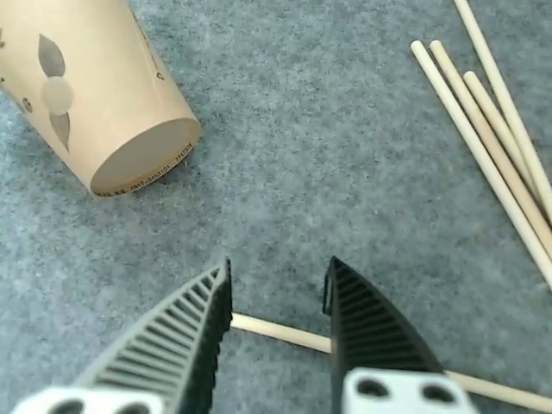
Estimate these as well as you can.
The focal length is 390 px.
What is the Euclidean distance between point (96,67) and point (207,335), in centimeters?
9.8 cm

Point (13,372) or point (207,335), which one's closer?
point (207,335)

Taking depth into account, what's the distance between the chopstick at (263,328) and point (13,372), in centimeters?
10.8 cm

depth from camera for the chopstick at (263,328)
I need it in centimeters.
16.7 cm

